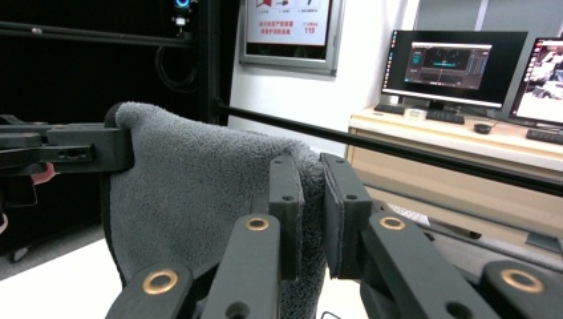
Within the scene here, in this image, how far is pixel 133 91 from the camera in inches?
55.75

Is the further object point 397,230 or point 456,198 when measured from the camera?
point 456,198

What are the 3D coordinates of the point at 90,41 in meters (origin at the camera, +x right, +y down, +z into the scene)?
(-0.763, -0.471, 1.150)

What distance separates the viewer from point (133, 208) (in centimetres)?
16.9

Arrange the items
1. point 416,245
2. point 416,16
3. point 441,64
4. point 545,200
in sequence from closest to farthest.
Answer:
point 416,245
point 545,200
point 441,64
point 416,16

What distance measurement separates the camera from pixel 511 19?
1.474 meters

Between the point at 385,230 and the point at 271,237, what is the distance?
27 millimetres

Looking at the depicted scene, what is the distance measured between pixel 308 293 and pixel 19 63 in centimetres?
142.4

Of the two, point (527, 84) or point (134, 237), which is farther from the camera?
point (527, 84)

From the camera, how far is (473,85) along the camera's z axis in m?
1.466

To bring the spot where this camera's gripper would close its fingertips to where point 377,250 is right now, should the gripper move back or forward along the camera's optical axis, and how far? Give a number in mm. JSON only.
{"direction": "back", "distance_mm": 48}

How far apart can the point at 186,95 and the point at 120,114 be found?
5.211 feet

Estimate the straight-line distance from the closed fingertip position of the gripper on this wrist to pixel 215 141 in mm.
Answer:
47

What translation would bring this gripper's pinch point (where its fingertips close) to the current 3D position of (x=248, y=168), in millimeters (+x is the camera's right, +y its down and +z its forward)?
(-22, -3, 6)

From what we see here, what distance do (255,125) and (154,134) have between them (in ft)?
5.585

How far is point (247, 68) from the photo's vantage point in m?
1.760

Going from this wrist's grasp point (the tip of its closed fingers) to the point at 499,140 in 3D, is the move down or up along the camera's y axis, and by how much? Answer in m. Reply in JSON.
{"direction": "up", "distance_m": 0.083}

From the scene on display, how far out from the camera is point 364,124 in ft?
4.607

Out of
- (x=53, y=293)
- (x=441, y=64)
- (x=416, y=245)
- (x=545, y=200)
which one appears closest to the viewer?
(x=416, y=245)

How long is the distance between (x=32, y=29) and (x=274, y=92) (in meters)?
1.074

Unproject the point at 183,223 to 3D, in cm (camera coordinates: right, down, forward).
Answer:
(-4.9, 3.3, 14.6)

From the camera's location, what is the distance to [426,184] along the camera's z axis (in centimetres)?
134.6

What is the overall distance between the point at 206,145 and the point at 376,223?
3.58 inches

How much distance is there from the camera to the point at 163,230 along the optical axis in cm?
15.8

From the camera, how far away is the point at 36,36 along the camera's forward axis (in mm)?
1016

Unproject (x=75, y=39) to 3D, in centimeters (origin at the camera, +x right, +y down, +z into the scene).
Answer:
(-79.2, -46.2, 110.1)

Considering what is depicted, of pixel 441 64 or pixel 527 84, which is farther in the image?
pixel 441 64
